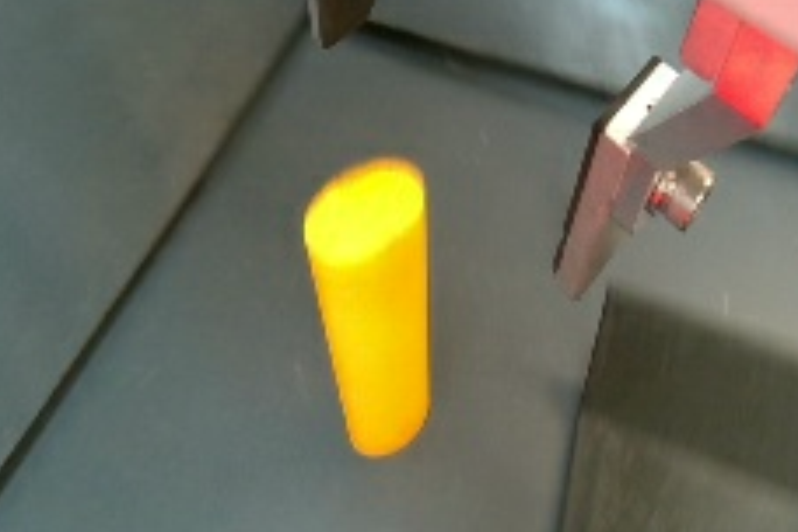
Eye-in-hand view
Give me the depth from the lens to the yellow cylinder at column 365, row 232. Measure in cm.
14.6 centimetres.
